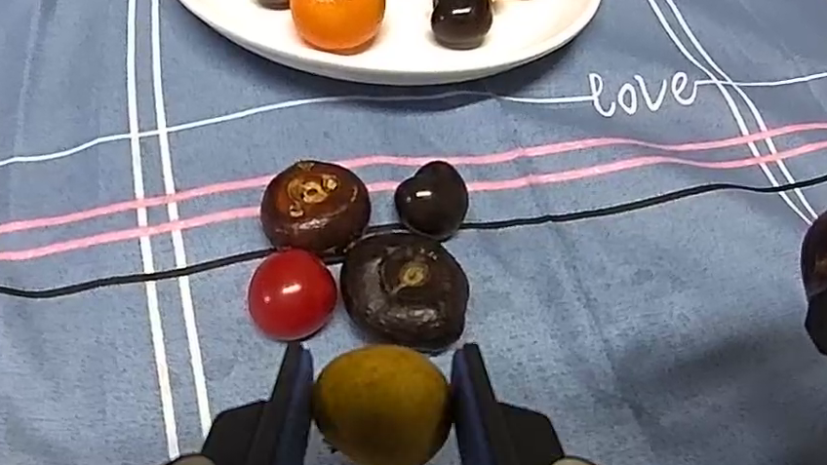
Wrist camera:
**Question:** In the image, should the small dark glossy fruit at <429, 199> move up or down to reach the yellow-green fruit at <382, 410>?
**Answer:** Down.

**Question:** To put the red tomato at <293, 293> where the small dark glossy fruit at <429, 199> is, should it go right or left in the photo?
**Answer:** Right.

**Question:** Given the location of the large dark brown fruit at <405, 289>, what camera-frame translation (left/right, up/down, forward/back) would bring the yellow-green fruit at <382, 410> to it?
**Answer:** Right: 9 mm / up: 10 mm / forward: 100 mm.

